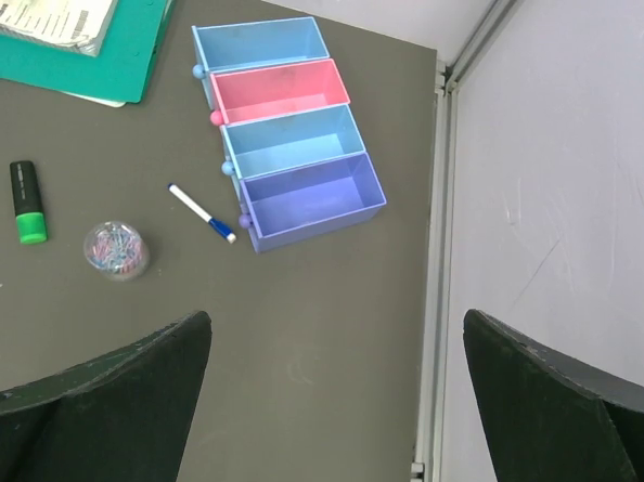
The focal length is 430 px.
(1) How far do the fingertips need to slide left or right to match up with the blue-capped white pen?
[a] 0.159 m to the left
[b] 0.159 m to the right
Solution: a
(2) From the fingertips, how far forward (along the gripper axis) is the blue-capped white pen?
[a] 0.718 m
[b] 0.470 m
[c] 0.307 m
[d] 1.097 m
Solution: c
